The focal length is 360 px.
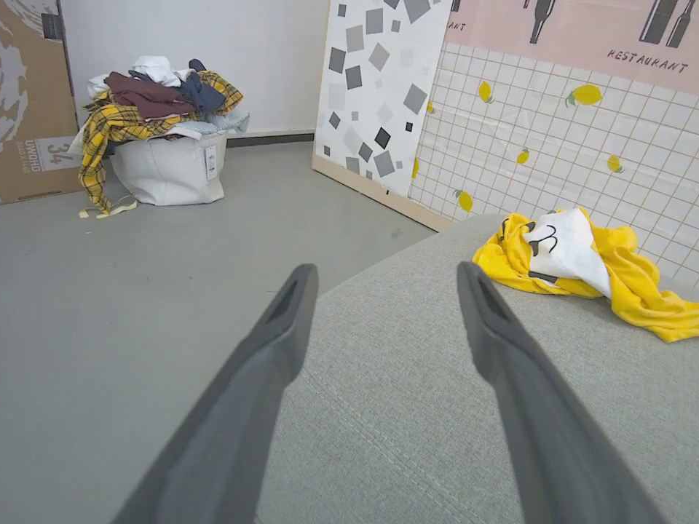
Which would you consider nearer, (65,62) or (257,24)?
(65,62)

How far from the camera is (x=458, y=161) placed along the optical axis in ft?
3.757

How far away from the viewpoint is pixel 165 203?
3.976 feet

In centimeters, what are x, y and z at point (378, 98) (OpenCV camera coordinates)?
(10.8, -60.4, 127.6)

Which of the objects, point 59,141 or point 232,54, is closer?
point 59,141

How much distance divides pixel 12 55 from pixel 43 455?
1001 mm

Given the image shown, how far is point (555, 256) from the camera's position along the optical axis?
36.4 centimetres

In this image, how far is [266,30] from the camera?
1.581m

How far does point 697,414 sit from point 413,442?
23.2 cm

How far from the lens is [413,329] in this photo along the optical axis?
0.327 m

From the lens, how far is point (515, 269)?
0.399 meters

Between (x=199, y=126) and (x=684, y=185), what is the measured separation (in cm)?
133.3

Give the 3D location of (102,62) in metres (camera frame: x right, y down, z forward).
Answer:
(-0.892, -0.723, 1.277)

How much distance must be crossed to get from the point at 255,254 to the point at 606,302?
88.0cm

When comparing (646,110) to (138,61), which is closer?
(646,110)

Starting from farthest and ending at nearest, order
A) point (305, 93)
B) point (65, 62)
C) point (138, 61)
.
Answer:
1. point (305, 93)
2. point (138, 61)
3. point (65, 62)

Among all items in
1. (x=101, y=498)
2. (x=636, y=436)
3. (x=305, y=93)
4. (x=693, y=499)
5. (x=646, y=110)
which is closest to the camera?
(x=693, y=499)

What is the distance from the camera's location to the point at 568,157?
0.921m

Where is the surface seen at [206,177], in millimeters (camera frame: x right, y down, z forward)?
(-473, -282, 1200)

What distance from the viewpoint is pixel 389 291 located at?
14.78 inches

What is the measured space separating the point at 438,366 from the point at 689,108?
93.1 cm

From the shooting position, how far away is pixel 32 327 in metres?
0.744
